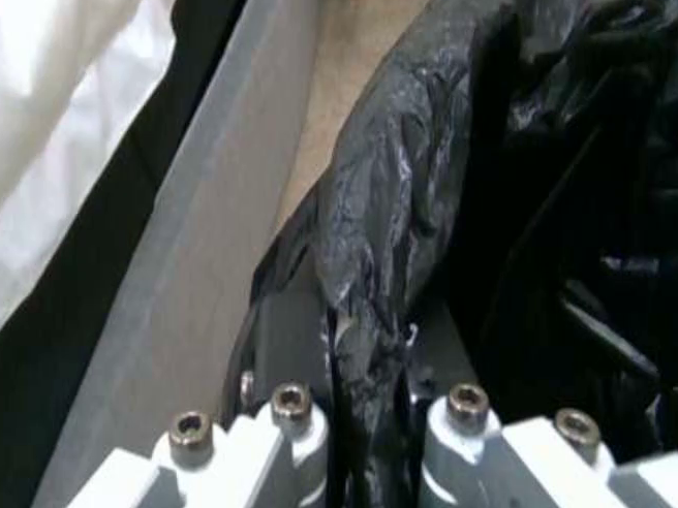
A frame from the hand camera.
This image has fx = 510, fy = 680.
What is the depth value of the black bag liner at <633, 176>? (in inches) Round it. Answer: 7 in
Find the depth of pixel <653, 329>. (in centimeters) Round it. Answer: 20 cm
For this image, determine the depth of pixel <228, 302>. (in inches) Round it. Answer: 24 in
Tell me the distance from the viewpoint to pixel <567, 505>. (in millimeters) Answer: 77 mm
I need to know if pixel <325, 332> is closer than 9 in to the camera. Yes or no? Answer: yes
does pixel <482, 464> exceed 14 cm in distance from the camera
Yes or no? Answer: no
